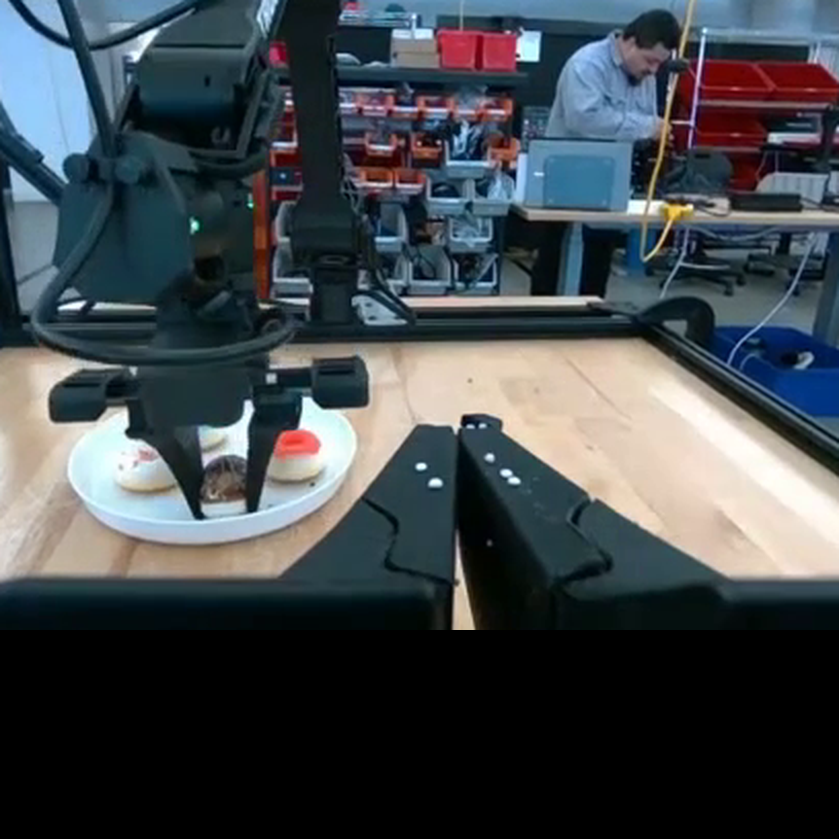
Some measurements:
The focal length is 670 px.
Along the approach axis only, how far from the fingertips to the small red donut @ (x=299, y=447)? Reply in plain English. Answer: Measured along the approach axis, the fingertips are short of the small red donut @ (x=299, y=447) by 11.8in.
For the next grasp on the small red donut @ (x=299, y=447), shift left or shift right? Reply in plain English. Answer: In the photo, the small red donut @ (x=299, y=447) is found to the left of the gripper.
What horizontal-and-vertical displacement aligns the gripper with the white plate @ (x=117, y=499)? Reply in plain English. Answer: The end effector points straight at the white plate @ (x=117, y=499) after shifting 7.1in left and 7.5in down.
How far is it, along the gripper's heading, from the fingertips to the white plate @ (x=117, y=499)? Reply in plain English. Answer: In the gripper's forward direction, the gap from the tips to the white plate @ (x=117, y=499) measures 10.0in.
